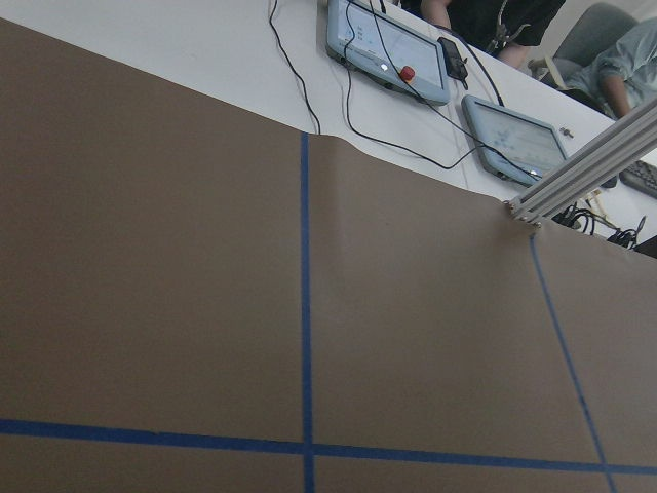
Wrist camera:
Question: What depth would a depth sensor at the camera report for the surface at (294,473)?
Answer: 41.3 cm

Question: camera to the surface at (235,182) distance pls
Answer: 54.4 cm

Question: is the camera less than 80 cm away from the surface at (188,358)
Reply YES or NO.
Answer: YES

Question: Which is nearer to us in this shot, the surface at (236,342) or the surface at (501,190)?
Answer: the surface at (236,342)

